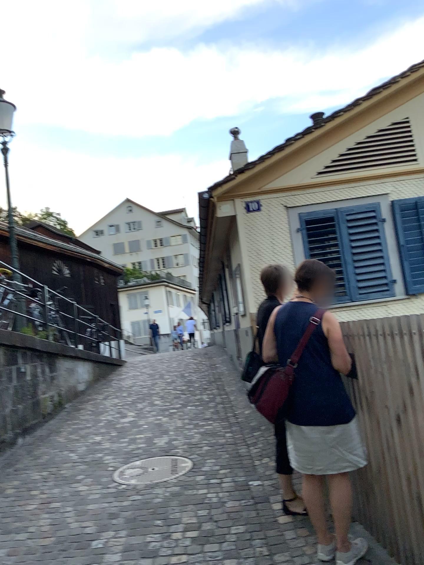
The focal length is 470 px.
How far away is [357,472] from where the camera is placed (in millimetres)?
2627

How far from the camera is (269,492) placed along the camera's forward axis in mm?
3492

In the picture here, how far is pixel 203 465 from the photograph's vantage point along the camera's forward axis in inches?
165

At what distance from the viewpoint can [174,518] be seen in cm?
318

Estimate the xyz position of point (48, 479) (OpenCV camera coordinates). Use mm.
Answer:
(-1432, 1787, 4141)

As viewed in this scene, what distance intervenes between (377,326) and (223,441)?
314 cm

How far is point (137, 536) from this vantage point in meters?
2.98

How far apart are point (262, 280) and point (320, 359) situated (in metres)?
0.79

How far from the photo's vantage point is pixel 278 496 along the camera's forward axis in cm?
336

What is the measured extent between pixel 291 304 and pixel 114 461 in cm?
281

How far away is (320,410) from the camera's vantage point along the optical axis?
2.47 m

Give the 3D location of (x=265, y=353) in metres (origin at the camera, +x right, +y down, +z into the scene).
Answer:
(0.31, 0.44, 2.68)

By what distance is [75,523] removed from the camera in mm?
3260

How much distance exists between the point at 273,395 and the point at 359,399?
1.47ft

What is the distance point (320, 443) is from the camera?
8.04 ft

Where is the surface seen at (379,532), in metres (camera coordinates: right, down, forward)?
(0.88, 1.33, 2.44)
